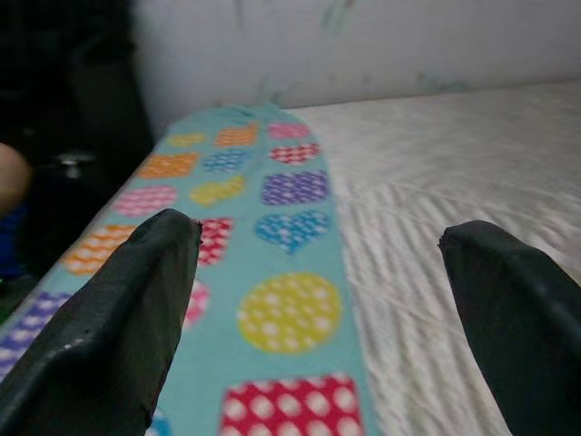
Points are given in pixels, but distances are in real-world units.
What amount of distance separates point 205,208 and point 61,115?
0.549 metres

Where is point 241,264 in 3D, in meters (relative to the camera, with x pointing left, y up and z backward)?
(0.073, -0.076, -0.553)

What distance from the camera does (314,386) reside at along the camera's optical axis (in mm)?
372

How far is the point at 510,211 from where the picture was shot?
1.955 ft

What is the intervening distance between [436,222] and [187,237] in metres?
0.568

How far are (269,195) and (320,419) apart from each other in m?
0.453

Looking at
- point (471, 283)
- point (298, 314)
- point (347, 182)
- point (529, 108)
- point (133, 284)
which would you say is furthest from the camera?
point (529, 108)

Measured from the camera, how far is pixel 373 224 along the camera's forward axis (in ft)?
1.994

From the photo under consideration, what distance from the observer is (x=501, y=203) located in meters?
0.620

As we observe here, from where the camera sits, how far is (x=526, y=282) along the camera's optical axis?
0.068 m

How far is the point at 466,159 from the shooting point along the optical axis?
0.781 m

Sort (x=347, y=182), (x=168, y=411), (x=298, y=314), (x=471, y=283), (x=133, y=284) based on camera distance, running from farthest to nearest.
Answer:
(x=347, y=182) > (x=298, y=314) > (x=168, y=411) > (x=471, y=283) > (x=133, y=284)

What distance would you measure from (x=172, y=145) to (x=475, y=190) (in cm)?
75.2

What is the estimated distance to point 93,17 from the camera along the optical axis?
88.9 cm

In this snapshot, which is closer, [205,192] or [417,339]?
[417,339]

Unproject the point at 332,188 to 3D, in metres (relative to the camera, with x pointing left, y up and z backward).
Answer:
(-0.084, 0.050, -0.732)

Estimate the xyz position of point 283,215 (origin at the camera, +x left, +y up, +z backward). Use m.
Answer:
(0.011, -0.003, -0.660)

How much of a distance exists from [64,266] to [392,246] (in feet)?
1.707

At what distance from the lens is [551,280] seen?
0.219 feet

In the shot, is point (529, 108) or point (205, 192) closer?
point (205, 192)

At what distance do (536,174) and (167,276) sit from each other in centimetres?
78.7

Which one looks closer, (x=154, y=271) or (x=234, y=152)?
(x=154, y=271)

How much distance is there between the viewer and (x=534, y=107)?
3.288 feet
